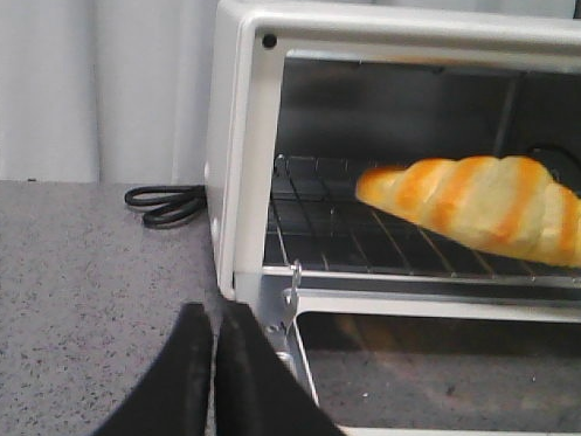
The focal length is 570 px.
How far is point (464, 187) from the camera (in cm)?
33.8
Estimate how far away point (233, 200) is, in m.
0.34
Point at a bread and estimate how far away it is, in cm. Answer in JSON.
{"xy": [504, 207], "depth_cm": 32.4}
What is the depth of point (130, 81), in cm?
60.1
